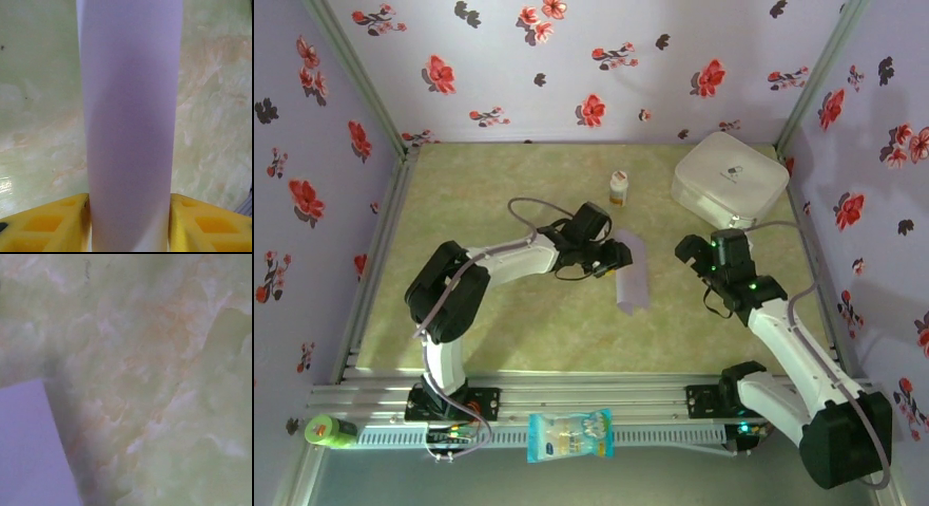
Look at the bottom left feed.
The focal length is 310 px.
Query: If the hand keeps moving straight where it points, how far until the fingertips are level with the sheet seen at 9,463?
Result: 3.6 inches.
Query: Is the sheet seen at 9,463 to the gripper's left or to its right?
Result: Left.
